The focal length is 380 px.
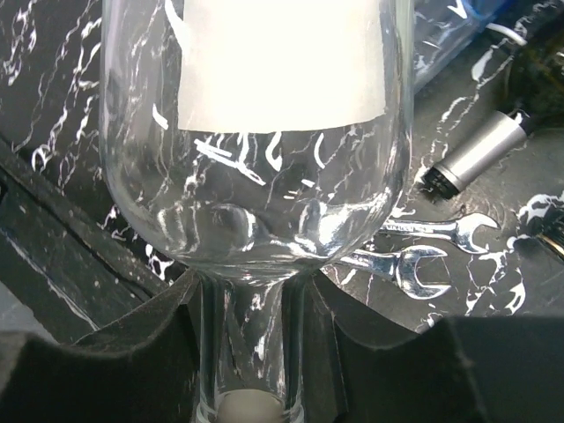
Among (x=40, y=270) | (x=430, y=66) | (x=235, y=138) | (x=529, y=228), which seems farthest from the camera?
(x=40, y=270)

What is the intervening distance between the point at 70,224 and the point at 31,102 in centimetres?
16.8

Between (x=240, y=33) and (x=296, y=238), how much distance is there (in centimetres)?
5.4

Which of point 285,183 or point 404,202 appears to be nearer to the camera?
point 285,183

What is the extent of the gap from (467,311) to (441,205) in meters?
0.093

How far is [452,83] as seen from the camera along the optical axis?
337 mm

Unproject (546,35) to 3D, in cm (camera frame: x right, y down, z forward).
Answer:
(18.2, -12.1, 27.3)

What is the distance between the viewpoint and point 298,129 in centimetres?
9.7

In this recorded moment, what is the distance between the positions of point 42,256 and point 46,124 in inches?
6.55

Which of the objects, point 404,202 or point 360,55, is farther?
point 404,202

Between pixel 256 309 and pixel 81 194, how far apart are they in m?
0.410

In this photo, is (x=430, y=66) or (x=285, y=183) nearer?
(x=285, y=183)

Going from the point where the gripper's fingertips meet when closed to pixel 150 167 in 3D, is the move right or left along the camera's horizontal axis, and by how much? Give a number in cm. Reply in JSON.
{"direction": "left", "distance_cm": 2.5}

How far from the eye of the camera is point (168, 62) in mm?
96

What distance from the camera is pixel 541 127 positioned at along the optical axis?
27.7cm

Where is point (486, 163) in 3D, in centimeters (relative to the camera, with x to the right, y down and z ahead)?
(14.9, -3.5, 28.6)

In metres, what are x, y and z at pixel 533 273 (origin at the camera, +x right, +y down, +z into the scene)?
(0.204, 0.051, 0.319)

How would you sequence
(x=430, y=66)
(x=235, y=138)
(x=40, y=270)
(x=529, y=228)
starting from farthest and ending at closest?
1. (x=40, y=270)
2. (x=529, y=228)
3. (x=430, y=66)
4. (x=235, y=138)

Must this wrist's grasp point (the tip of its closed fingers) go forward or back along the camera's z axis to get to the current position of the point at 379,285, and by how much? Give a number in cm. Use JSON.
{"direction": "forward", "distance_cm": 20.3}

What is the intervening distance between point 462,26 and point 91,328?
474 millimetres

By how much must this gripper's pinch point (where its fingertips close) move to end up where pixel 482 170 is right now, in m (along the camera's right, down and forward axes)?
(0.158, -0.051, 0.140)

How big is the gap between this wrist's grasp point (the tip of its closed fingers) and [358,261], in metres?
0.222

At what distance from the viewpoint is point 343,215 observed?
0.350 ft

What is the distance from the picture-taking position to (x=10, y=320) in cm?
47.7

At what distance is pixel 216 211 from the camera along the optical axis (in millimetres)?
100

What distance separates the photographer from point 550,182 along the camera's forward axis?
1.039 feet

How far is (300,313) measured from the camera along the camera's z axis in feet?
0.396
